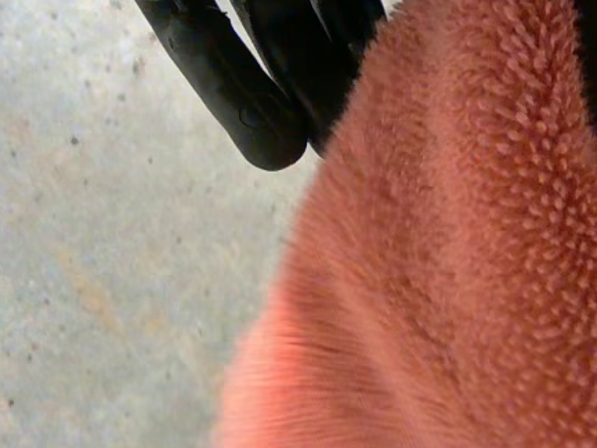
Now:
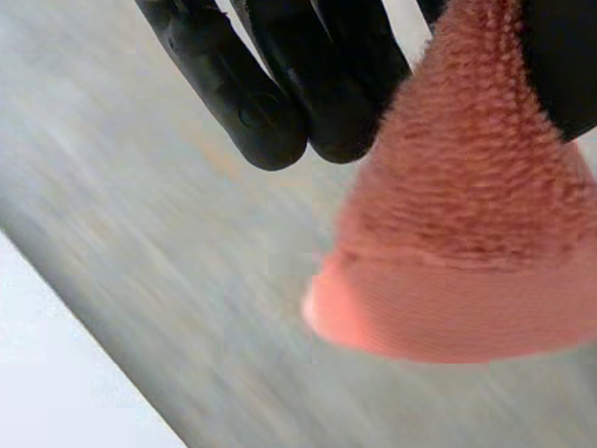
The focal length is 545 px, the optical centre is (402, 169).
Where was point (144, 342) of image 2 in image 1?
out of view
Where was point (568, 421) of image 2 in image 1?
out of view
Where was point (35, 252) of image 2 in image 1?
out of view
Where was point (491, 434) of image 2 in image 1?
out of view
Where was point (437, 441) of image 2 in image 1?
out of view
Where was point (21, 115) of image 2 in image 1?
out of view
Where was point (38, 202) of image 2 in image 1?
out of view
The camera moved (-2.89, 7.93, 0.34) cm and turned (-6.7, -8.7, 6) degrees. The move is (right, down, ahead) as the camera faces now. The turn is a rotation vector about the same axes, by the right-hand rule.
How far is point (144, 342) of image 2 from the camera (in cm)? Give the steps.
Match in image 1: out of view, so can't triangulate
Depth ≈ 57.1 cm
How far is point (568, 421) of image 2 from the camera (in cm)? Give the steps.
Match in image 1: out of view, so can't triangulate
Depth ≈ 50.9 cm
